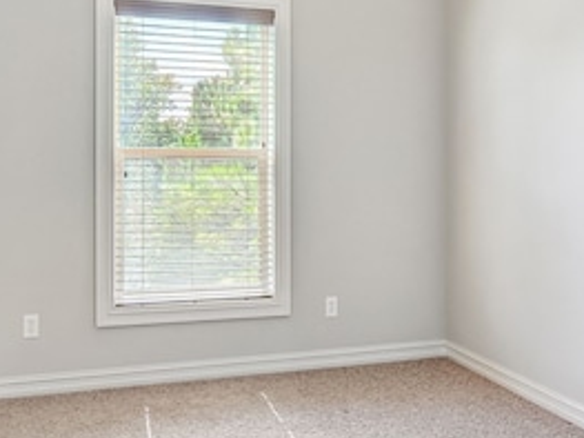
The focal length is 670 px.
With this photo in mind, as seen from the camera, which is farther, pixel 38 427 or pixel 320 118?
pixel 320 118

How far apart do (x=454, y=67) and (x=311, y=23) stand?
89cm

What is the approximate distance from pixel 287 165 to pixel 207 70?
68 cm

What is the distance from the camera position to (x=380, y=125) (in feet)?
12.9

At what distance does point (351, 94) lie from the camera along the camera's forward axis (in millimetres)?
3861

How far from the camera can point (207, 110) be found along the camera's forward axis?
3.64 m

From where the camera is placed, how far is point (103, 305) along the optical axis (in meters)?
3.50

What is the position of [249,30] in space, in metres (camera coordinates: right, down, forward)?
(-0.23, -1.05, 3.68)

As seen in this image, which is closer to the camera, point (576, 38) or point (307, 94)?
point (576, 38)

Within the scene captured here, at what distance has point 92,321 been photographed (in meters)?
3.51

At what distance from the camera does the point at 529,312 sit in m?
3.37

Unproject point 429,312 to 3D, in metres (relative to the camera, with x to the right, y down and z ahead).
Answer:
(0.83, 0.55, 4.10)

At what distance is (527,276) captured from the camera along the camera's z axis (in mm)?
3369

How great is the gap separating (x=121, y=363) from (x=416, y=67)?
2.36 metres

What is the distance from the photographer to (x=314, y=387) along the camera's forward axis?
357cm

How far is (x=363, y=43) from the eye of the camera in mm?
3860

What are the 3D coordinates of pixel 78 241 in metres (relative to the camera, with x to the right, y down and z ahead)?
(-1.09, 0.11, 3.46)

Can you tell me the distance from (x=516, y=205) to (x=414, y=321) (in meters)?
1.01

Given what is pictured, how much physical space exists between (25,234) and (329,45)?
193cm

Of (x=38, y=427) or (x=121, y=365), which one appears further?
(x=121, y=365)

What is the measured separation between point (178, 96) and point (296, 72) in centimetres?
68
